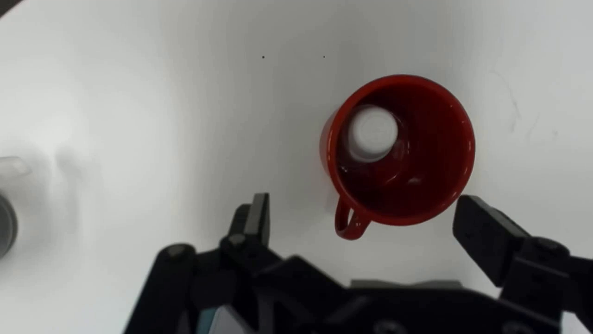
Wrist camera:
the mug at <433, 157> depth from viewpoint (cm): 22.5
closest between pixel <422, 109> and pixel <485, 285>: pixel <422, 109>
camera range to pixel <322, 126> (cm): 28.2
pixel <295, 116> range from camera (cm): 28.0
